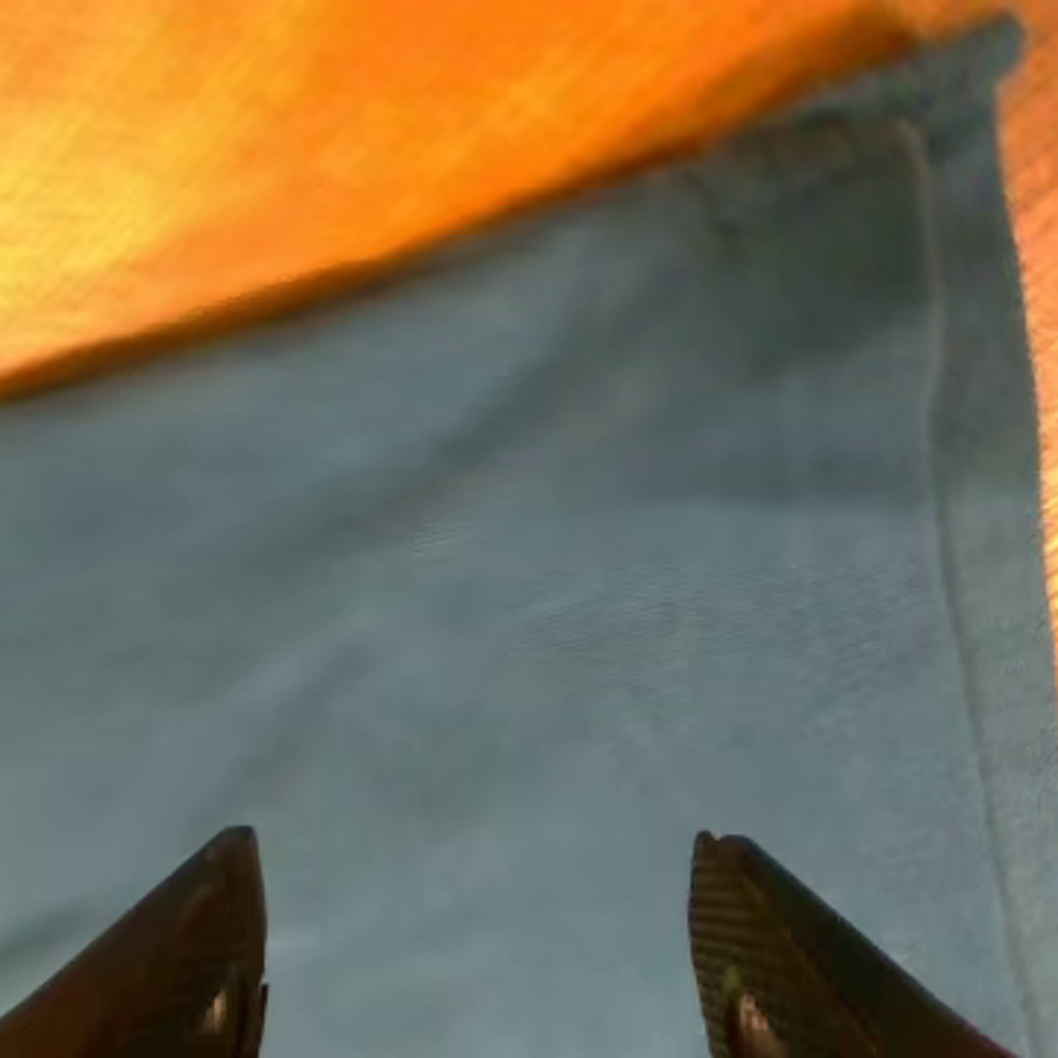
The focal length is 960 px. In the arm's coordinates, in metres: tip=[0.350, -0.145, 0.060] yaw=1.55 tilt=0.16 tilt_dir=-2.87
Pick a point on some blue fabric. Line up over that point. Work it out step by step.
Blue fabric: at (486, 583)
Where the gripper would land: (521, 611)
Gap right in the image ≈ -0.006 m
Gap up in the image ≈ 0.005 m
Image right, in the arm's axes = (cos(yaw), sin(yaw)) = (cos(1.55), sin(1.55)) = (0.021, 1.000)
Image up, in the arm's axes = (-sin(yaw), cos(yaw)) = (-1.000, 0.021)
Move = gap right × image right + gap up × image up = -0.006 × (0.021, 1.000) + 0.005 × (-1.000, 0.021) = (-0.005, -0.006) m
Goal = tip + move = (0.350, -0.145) + (-0.005, -0.006) = (0.345, -0.151) m
Distance to move = √((-0.005)² + (-0.006)²) = 0.008 m
Already lined up (within 0.02 m)? 0.008 < 0.02, so yes
